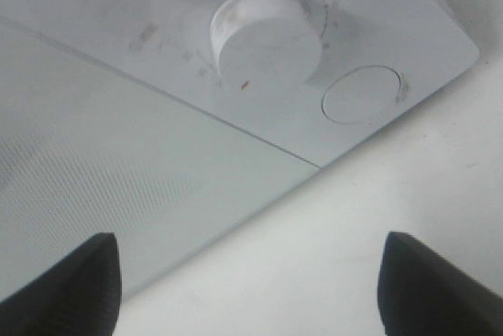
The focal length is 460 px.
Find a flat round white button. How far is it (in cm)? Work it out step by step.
Pixel: (361, 94)
Opposite edges: (326, 117), (397, 74)
Size in pixels = sqrt((397 - 326)^2 + (117 - 74)^2) = 83 px
Physical size: about 3.5 cm
Distance from the camera = focal length * physical size / size in pixels = 460 * 3.5 / 83 = 19.4 cm
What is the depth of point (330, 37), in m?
0.174
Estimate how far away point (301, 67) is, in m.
0.162
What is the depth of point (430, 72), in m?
0.201
